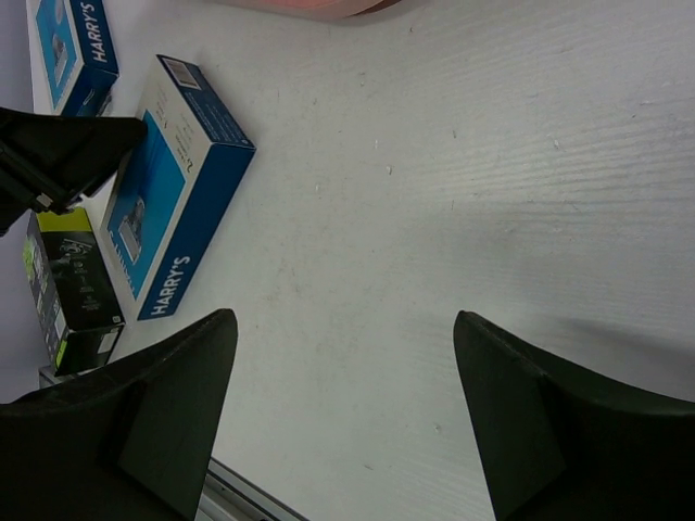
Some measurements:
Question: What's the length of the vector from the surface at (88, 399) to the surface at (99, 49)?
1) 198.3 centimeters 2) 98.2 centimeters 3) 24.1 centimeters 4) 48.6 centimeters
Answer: 4

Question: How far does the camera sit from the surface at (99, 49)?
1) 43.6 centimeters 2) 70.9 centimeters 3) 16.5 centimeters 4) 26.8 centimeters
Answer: 1

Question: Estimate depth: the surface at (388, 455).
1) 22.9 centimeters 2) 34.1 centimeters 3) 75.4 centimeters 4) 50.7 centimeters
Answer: 1

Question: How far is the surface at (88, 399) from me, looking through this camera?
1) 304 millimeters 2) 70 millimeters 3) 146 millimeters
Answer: 2

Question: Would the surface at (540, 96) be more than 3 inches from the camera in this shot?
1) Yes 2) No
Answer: 1

